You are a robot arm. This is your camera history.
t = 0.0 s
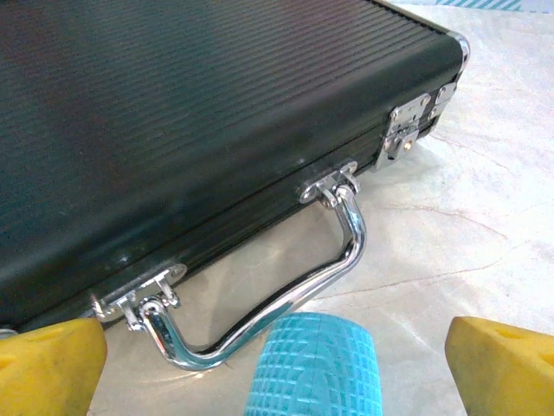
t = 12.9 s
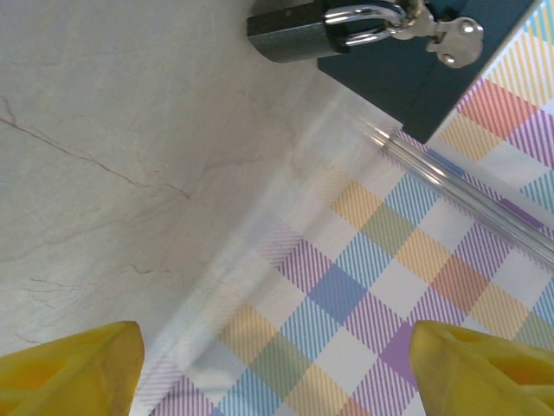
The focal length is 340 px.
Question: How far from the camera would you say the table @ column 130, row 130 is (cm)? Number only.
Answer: 11.0

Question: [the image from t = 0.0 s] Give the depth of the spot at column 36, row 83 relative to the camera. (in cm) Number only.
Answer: 14.7

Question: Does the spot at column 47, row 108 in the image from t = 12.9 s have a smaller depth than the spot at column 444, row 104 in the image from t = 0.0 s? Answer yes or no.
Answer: yes

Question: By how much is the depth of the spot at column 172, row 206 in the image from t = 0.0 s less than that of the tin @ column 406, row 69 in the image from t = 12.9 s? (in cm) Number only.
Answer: 2.4

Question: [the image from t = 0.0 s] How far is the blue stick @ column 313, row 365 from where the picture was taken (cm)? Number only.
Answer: 9.9

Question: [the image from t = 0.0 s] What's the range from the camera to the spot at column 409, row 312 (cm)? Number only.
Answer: 15.3

